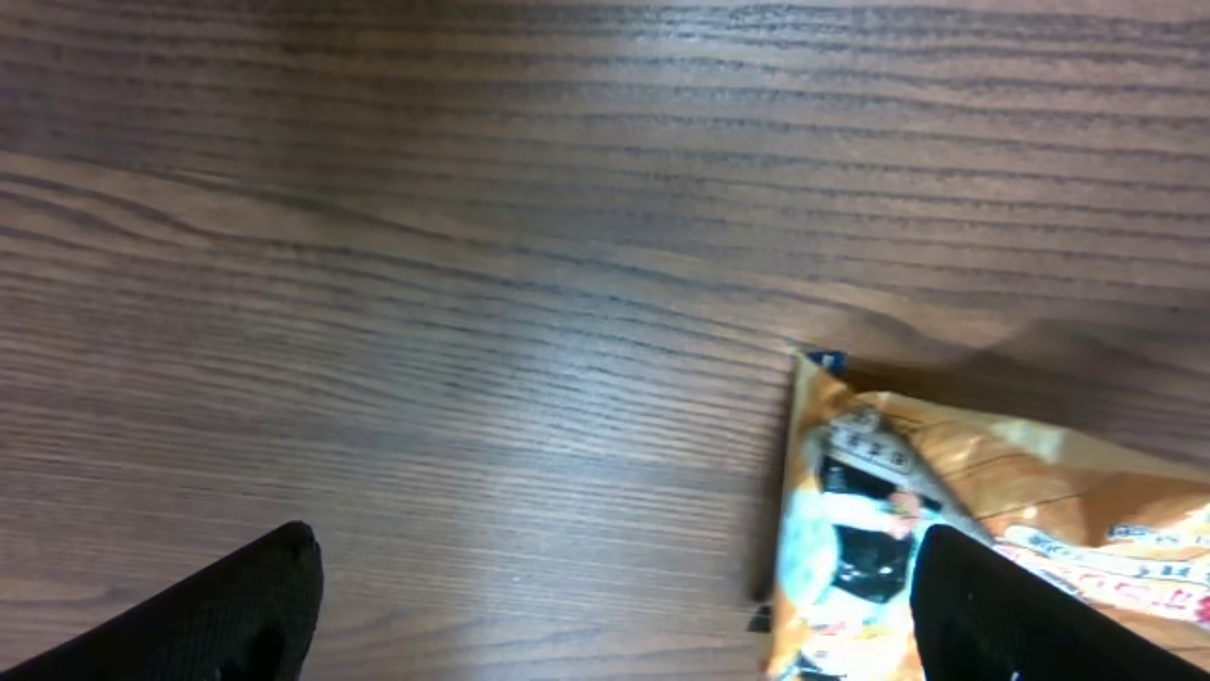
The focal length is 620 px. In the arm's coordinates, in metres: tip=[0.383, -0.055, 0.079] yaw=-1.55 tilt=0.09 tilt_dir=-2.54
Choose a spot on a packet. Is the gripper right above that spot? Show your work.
Packet: at (1089, 509)
Spot straight below the gripper: (590, 305)
Error right in the picture: about 0.132 m
Error up in the picture: about -0.041 m
Picture right, in the arm's axes = (cos(yaw), sin(yaw)) = (cos(-1.55), sin(-1.55)) = (0.021, -1.000)
Picture up, in the arm's axes = (-sin(yaw), cos(yaw)) = (1.000, 0.021)
Move = error right * picture right + error up * picture up = 0.132 * (0.021, -1.000) + (-0.041) * (1.000, 0.021) = (-0.038, -0.133) m
Target = tip + move = (0.383, -0.055) + (-0.038, -0.133) = (0.345, -0.188) m
Length of the move = sqrt((-0.038)^2 + (-0.133)^2) = 0.138 m
Lined up (within 0.02 m)? 0.138 >= 0.02, so no
